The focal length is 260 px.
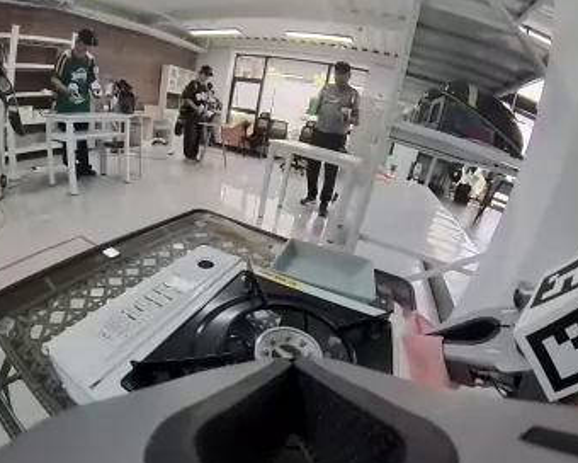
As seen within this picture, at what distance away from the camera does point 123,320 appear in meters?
0.22

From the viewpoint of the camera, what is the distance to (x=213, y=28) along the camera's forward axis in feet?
13.53

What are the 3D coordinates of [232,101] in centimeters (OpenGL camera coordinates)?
(-120.5, 275.4, -497.7)

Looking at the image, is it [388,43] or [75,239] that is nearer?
[75,239]

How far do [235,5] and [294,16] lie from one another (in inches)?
39.88

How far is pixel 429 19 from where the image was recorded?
68.4cm

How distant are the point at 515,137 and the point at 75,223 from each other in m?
2.73

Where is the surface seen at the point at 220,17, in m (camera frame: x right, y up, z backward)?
(-1.209, 3.748, -3.615)

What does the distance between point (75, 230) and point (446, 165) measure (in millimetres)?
5835

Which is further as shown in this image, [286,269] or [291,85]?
[291,85]

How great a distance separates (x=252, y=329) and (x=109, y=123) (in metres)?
3.27

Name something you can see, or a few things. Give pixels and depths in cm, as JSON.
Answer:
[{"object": "stove", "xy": [228, 324], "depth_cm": 24.8}, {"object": "cloth", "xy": [429, 349], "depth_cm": 21.6}]

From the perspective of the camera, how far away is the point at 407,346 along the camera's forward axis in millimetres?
240

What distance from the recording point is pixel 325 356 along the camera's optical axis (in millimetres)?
242

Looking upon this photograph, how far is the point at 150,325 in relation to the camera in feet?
0.74

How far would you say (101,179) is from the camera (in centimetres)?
263.1

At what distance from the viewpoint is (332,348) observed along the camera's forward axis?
0.25m

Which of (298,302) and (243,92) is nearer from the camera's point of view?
(298,302)
